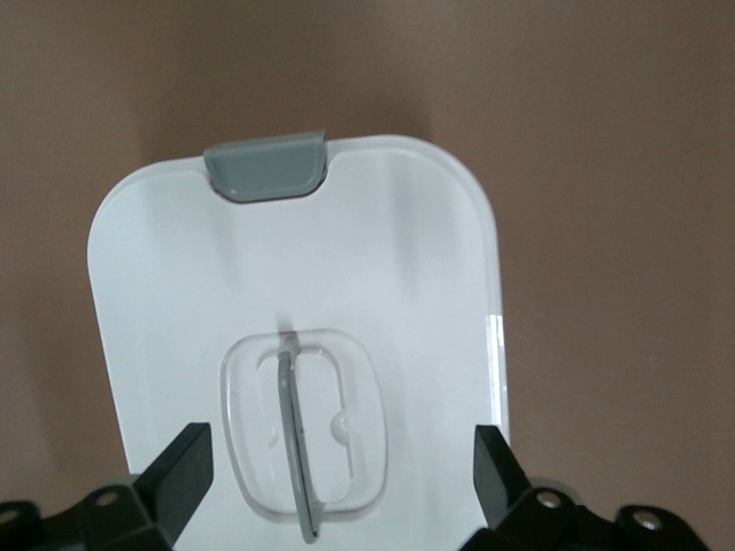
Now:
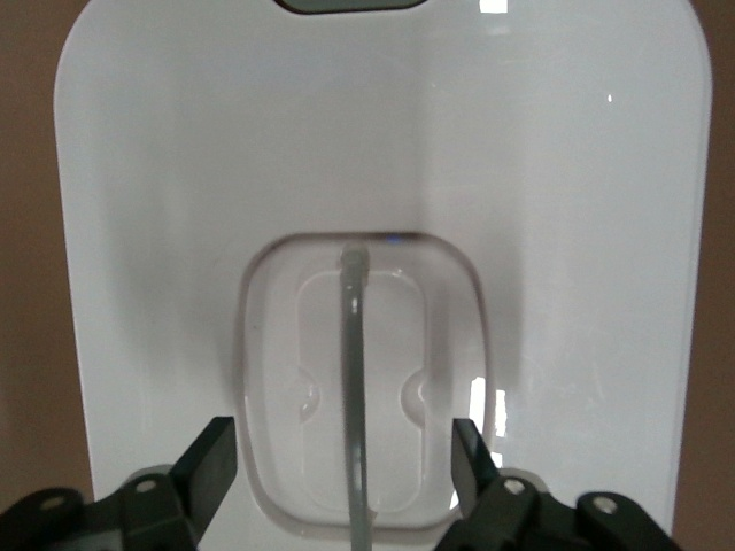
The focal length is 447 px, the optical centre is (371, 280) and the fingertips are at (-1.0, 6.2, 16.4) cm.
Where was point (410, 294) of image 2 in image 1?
[328, 365]
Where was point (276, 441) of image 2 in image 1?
[254, 463]
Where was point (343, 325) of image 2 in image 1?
[287, 386]
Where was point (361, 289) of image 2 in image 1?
[295, 363]
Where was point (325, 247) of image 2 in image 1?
[272, 340]
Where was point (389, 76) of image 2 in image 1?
[297, 237]
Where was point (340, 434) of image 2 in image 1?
[286, 455]
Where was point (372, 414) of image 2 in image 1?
[312, 441]
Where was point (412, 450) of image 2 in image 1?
[342, 461]
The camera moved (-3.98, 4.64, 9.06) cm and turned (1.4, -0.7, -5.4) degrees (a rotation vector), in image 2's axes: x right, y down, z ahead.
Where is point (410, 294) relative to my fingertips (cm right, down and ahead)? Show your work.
In image 1: (328, 365)
Lens distortion: small
With the camera's turn undone = (328, 365) rotated by (-1.4, 0.7, 5.4) degrees = (325, 372)
Disparity in x = 325 - 410 = -85 px
Pixels from centre = 325 - 371 = -46 px
Depth = (focal length * move right - pixels from centre * move ahead) / disparity = (447 * (-3.98) - (-46) * 9.06) / (-85) = (-1779.06 - (-416.76)) / (-85) = -1362.3 / (-85) = 16.0 cm
Right of the camera = (x - centre x) * depth / focal length = (410 - 371) * 16.0 / 447 = 1.4 cm
Down from the camera = (y - centre y) * depth / focal length = (294 - 280) * 16.0 / 447 = 0.5 cm
Offset = (right, down, depth) - fingertips = (1.4, 0.5, 16.0) - (-1.0, 6.2, 16.4) = (2.4, -5.7, -0.4) cm
Would closing now pinch that exact spot? no
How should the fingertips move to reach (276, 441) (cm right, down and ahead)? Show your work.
In image 1: (254, 463)
Lens distortion: small
With the camera's turn undone = (254, 463) rotated by (-1.4, 0.7, 5.4) degrees = (241, 464)
Disparity in x = 241 - 276 = -35 px
Pixels from centre = 241 - 371 = -130 px
Depth = (focal length * move right - pixels from centre * move ahead) / disparity = (447 * (-3.98) - (-130) * 9.06) / (-35) = (-1779.06 - (-1177.8)) / (-35) = -601.26 / (-35) = 17.2 cm
Right of the camera = (x - centre x) * depth / focal length = (276 - 371) * 17.2 / 447 = -3.7 cm
Down from the camera = (y - centre y) * depth / focal length = (441 - 280) * 17.2 / 447 = 6.2 cm
Offset = (right, down, depth) - fingertips = (-3.7, 6.2, 17.2) - (-1.0, 6.2, 16.4) = (-2.7, 0.0, 0.8) cm
Would closing now pinch that exact spot? maybe
